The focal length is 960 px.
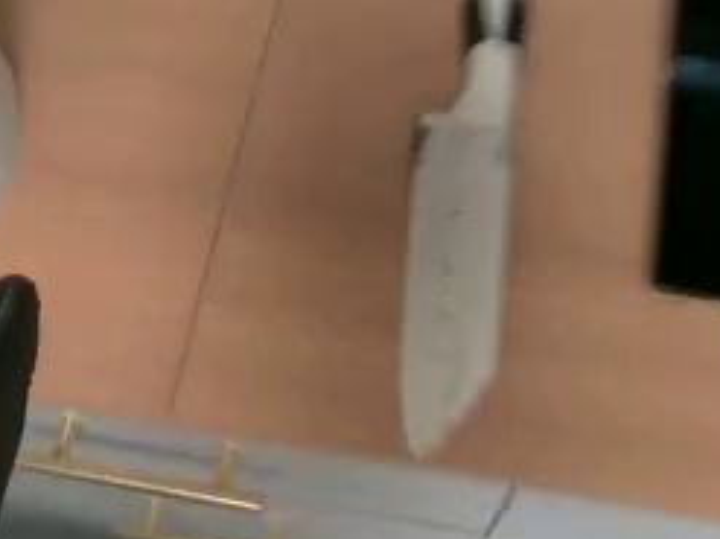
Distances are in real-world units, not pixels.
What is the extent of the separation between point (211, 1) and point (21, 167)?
130 mm

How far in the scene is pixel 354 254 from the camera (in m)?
0.424

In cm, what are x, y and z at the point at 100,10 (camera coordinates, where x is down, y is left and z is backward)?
(-13.4, 13.5, -49.3)

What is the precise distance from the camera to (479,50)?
0.457 meters

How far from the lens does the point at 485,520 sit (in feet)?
1.431

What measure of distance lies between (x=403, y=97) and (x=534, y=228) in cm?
9.3

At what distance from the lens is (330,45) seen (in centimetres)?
47.7

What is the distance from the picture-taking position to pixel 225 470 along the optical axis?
0.413 metres

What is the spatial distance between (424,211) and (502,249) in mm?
39

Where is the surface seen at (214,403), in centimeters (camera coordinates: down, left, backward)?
(5.7, 6.2, -39.7)

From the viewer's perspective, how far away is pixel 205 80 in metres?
0.470

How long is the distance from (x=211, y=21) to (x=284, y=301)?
0.163m

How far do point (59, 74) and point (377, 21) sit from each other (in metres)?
0.161

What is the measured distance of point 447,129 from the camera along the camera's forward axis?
44.2cm

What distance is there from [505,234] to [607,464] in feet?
0.363

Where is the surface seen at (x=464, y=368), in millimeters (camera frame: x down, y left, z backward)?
(42, -44, -396)

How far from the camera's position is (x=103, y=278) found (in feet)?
1.392

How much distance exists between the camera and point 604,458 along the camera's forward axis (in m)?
0.382
